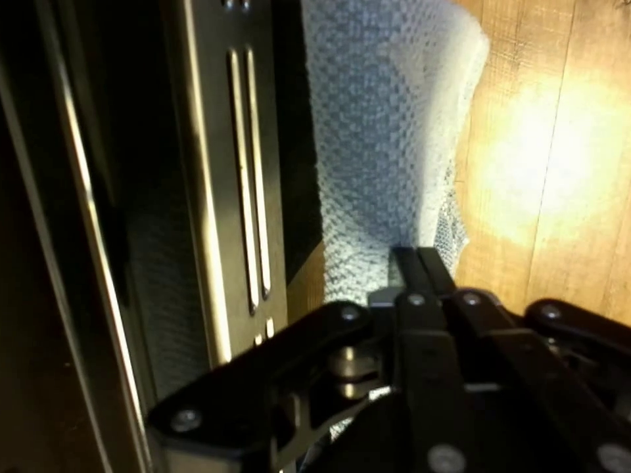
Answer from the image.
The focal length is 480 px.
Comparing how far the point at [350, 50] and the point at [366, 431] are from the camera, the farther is the point at [350, 50].
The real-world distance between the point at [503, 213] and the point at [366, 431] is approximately 96 centimeters.
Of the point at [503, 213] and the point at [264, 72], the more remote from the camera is the point at [503, 213].
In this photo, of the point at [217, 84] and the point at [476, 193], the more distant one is the point at [476, 193].
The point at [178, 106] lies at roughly 14 centimeters from the camera.
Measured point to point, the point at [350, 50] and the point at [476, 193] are 88 centimeters apart.
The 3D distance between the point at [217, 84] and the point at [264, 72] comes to 4 centimeters.
